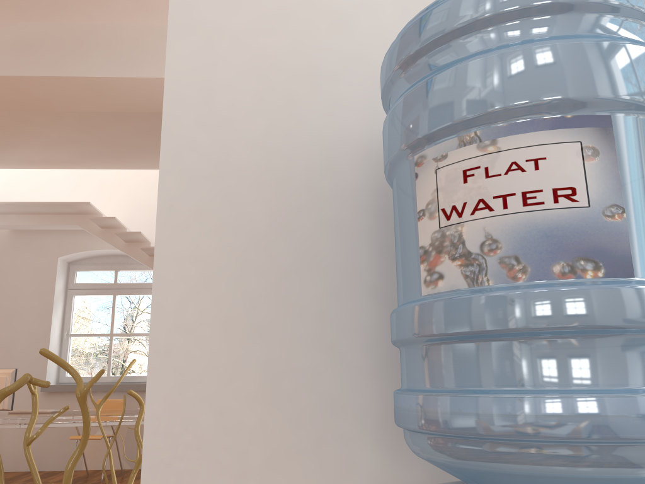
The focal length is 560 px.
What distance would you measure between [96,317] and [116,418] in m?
4.68

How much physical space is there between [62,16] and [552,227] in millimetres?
3984

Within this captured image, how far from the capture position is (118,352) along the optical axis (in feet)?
29.9

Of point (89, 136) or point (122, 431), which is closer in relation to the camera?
point (89, 136)

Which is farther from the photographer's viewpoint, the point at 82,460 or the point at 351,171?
the point at 82,460

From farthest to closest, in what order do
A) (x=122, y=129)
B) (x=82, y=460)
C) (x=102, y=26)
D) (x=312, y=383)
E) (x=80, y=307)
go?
1. (x=80, y=307)
2. (x=82, y=460)
3. (x=122, y=129)
4. (x=102, y=26)
5. (x=312, y=383)

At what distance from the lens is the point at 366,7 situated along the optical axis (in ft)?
3.53

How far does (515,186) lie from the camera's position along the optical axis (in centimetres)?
56

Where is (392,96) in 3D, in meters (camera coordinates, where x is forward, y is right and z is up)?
(0.74, 0.09, 0.19)

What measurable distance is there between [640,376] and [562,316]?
0.28 feet

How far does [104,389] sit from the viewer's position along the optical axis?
6.89m

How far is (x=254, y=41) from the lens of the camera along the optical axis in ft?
3.44

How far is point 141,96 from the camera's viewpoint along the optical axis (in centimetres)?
393

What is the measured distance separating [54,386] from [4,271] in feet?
5.45

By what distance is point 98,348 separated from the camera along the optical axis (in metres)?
9.11

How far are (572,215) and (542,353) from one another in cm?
14

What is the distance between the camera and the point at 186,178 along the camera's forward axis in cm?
98

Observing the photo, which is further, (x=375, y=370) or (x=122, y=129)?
(x=122, y=129)

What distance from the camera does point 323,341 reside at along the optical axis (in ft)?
3.03

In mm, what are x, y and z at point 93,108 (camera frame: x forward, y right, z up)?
(4108, -1684, 980)

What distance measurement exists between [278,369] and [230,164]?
364 millimetres

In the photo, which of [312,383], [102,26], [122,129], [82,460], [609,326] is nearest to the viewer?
[609,326]

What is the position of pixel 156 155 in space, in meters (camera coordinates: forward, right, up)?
(6.02, -1.79, 0.93)
